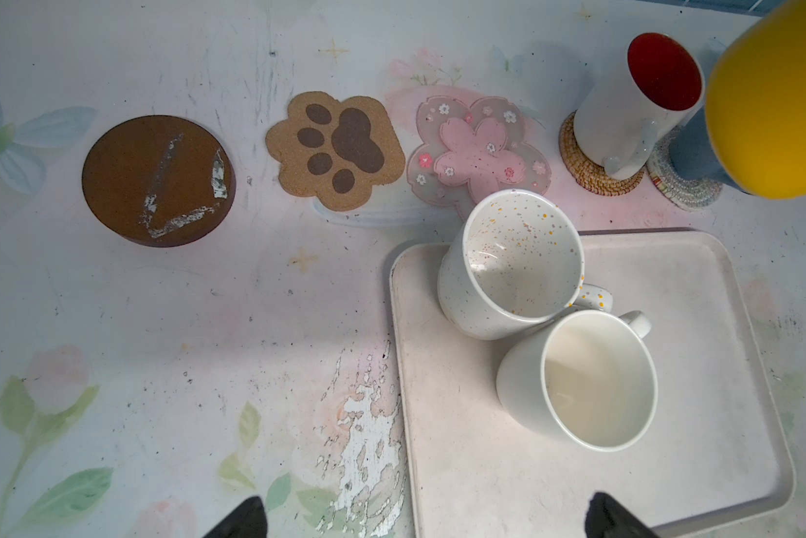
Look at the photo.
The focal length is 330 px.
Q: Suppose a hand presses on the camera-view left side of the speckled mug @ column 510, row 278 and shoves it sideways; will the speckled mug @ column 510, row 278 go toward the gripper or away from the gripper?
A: away from the gripper
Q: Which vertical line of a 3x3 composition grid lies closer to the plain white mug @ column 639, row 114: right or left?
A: right
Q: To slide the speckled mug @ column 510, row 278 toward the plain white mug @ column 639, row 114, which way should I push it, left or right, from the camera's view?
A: right
